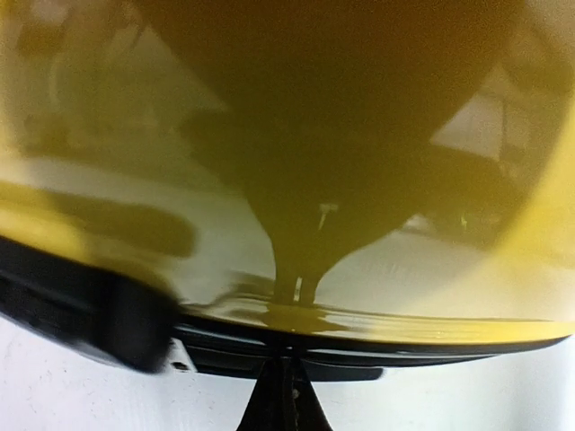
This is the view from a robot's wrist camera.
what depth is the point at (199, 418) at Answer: 17.8 cm.
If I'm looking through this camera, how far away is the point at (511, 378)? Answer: 18.6 cm.
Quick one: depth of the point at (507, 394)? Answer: 18.1 cm.
